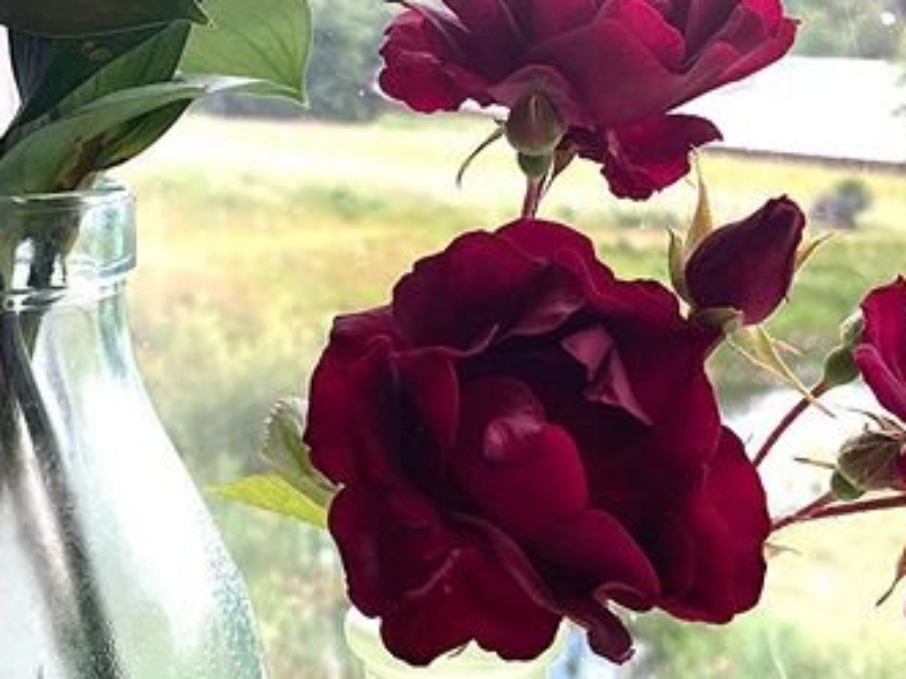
Measure the width of the dark red rose at (530,451) from the image.
Answer: It's about 3.1 in across.
Which is nearer to the camera, would you say: the bottle lip at (15,244) or the dark red rose at (530,451)?
Answer: Pretty sure it's the dark red rose.
